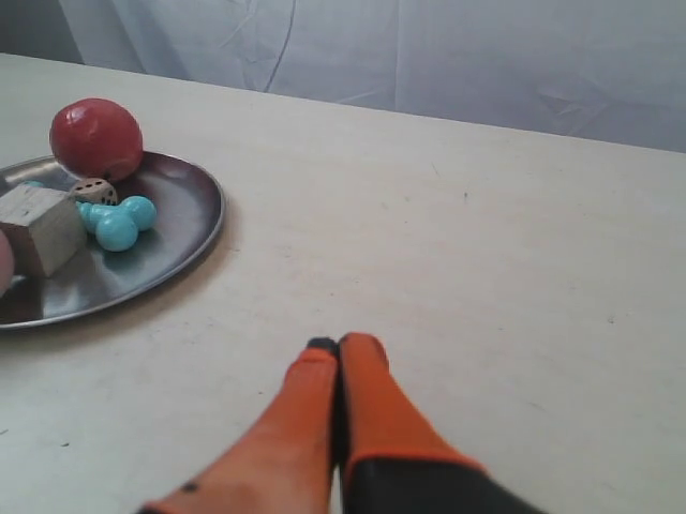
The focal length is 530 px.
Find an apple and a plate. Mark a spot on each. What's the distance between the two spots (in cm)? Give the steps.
Apple: at (97, 138), depth ~ 48.4 cm
Plate: at (99, 278), depth ~ 41.1 cm
Gap in the image plane ~ 12.7 cm
Depth gap = 48.4 - 41.1 = 7.3 cm
Distance = sqrt(gap in the image plane**2 + depth gap**2) = sqrt(12.7**2 + 7.3**2) = 14.6 cm
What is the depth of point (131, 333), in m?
0.368
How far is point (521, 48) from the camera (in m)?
0.708
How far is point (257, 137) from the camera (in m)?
0.626
